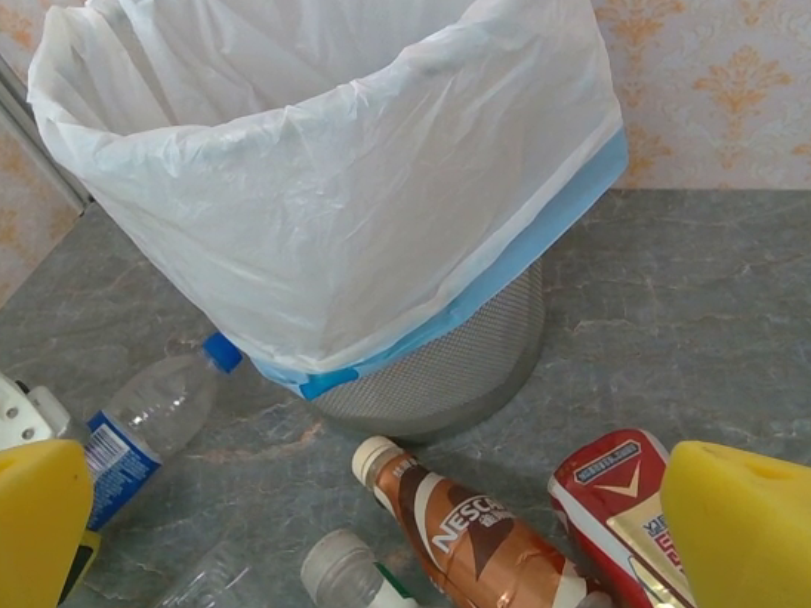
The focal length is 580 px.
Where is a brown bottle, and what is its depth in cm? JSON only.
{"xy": [481, 555], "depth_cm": 28.4}
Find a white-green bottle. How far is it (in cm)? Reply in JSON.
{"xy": [344, 577], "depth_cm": 31.3}
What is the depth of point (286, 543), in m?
0.38
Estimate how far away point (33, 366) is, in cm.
57.5
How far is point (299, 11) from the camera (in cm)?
39.9
